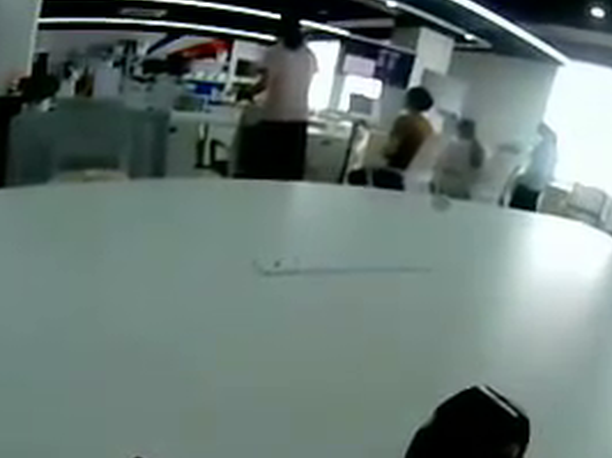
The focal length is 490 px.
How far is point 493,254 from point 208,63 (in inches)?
224.78

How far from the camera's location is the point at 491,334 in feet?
1.882

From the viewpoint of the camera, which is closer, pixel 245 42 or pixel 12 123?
pixel 12 123

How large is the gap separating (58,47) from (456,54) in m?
5.433

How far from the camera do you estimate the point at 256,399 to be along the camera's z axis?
0.374 m

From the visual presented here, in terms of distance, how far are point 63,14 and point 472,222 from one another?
616.8 centimetres

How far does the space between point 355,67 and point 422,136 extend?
3.286ft

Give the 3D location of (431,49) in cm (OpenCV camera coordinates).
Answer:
(165.3, -264.9, 651.8)

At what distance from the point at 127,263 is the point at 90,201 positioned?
0.353 metres

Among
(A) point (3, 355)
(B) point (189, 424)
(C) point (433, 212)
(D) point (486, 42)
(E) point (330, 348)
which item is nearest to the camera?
(B) point (189, 424)

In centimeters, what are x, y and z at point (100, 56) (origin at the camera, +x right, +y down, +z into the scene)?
(-263.2, -234.6, 563.5)

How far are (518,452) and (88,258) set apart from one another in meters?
0.564

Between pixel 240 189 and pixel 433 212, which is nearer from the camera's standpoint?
pixel 240 189

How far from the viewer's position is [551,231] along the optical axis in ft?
5.034

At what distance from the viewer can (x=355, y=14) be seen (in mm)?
6759

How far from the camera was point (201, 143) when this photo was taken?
3.250 meters

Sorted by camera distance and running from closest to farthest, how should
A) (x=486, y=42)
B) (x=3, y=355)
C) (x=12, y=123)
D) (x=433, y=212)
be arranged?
(x=3, y=355)
(x=12, y=123)
(x=433, y=212)
(x=486, y=42)

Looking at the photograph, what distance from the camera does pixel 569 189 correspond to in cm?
496.0

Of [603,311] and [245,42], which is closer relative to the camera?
[603,311]

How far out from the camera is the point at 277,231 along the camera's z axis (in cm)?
84.4

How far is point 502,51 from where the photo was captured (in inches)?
239.19

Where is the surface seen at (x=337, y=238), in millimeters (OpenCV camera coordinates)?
(54, 16, 866)

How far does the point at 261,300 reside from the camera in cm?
55.9
